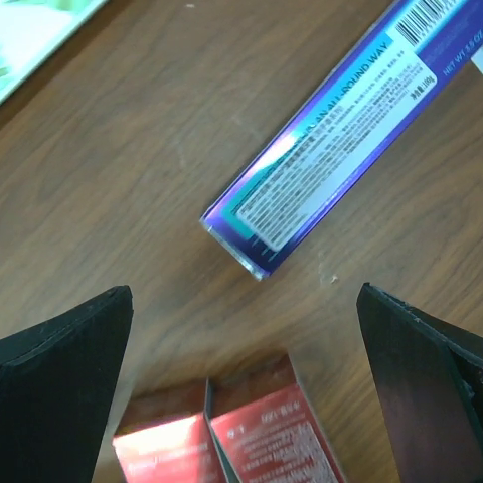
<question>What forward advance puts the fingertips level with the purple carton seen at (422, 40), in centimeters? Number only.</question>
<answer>12.2</answer>
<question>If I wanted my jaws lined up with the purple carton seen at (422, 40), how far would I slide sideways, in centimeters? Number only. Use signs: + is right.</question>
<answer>8.8</answer>
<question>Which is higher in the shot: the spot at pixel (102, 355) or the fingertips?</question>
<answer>the fingertips</answer>
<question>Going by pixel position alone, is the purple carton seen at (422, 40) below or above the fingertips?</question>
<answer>above</answer>
